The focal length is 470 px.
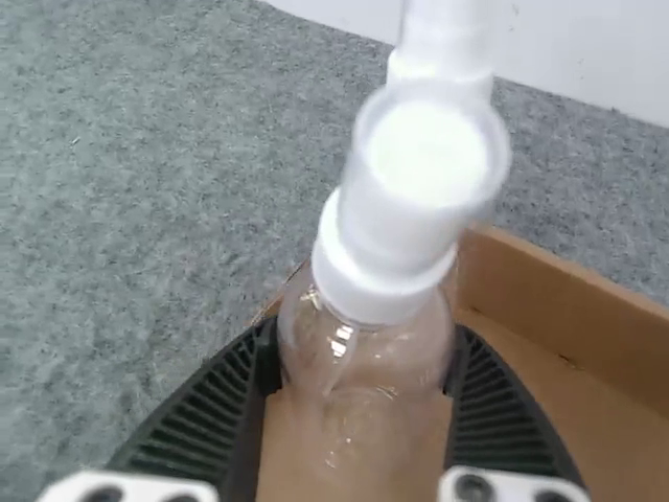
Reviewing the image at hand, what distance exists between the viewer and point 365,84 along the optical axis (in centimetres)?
29.7

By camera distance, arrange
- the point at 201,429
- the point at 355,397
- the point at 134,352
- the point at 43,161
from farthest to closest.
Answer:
the point at 43,161
the point at 134,352
the point at 355,397
the point at 201,429

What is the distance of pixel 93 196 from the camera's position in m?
0.246

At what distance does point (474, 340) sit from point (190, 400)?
0.068m

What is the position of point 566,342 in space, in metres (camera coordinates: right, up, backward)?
(0.087, -0.036, -0.187)

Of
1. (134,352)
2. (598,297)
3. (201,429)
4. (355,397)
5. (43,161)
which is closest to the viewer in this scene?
(201,429)

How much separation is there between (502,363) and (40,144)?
275mm

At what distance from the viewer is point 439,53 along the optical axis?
0.095 meters

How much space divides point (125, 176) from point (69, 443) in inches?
5.36

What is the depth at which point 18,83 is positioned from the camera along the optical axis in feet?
0.972

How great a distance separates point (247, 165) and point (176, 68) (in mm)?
99

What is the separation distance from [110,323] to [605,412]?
0.208 m

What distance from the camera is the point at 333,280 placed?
0.084m

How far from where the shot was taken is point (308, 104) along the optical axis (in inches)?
11.28

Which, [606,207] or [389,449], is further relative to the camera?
[606,207]

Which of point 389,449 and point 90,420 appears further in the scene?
point 90,420

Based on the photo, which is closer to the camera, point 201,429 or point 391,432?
point 201,429

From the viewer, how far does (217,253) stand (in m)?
0.228

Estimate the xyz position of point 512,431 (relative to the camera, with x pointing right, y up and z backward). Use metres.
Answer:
(0.032, -0.034, -0.090)

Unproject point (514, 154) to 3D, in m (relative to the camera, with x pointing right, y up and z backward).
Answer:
(0.095, 0.055, -0.265)

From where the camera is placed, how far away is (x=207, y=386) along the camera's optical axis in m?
0.099

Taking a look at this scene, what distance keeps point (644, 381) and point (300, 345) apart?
0.465ft

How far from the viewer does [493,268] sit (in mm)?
176
